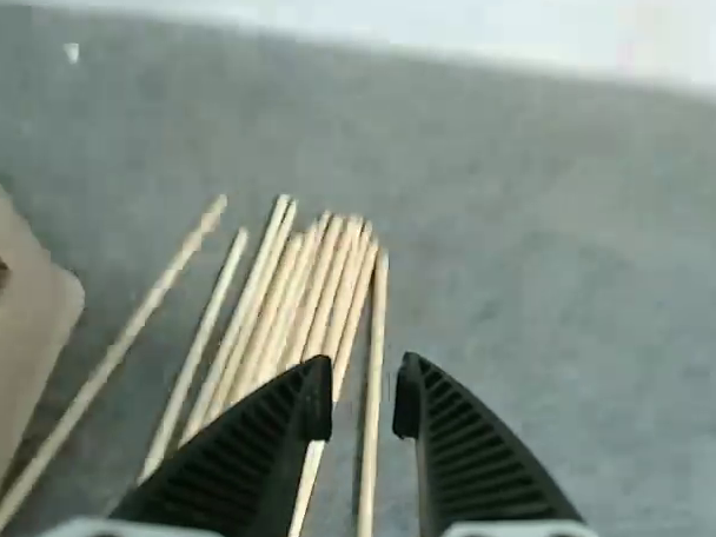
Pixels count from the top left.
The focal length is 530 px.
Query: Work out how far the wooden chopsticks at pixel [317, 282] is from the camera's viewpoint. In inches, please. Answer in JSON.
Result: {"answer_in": 10.6}
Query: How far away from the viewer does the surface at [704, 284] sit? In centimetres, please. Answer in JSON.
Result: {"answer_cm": 29.8}
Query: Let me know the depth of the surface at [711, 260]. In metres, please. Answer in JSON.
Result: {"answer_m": 0.307}
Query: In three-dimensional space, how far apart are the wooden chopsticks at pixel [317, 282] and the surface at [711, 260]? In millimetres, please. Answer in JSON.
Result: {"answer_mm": 230}
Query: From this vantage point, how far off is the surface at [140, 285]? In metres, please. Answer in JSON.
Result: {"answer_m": 0.261}
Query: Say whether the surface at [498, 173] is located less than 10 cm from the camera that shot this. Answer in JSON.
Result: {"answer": false}
